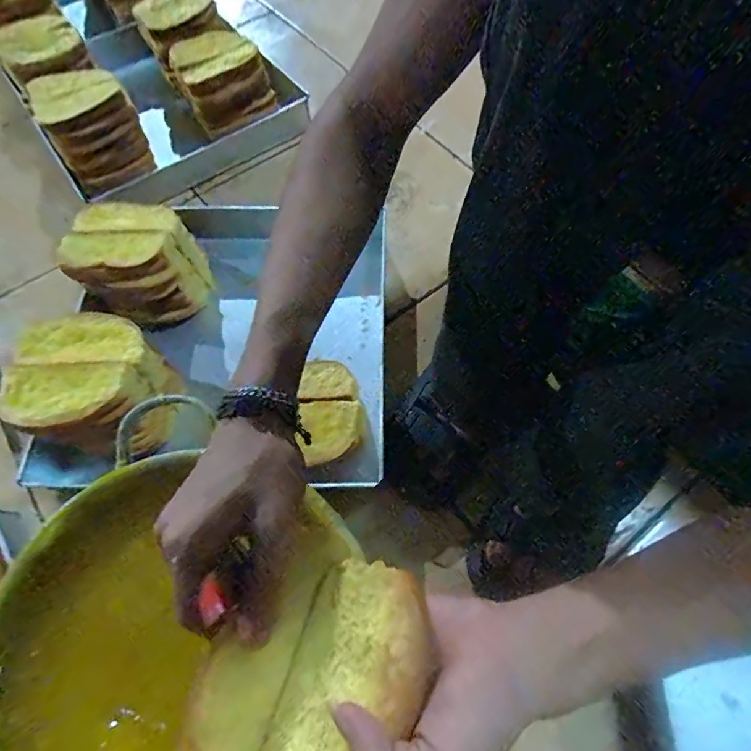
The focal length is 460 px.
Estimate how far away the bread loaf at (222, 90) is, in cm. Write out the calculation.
Opposite edges: (202, 34), (243, 125)
Physical size: about 16.7 cm
Apparent size = sqrt((243 - 202)^2 + (125 - 34)^2) = 100 px
Depth = focal length * physical size / apparent size = 460 * 16.7 / 100 = 76.8 cm
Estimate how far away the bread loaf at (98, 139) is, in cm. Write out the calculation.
Opposite edges: (65, 72), (118, 186)
Physical size: about 19.7 cm
Apparent size = sqrt((118 - 65)^2 + (186 - 72)^2) = 126 px
Depth = focal length * physical size / apparent size = 460 * 19.7 / 126 = 71.9 cm
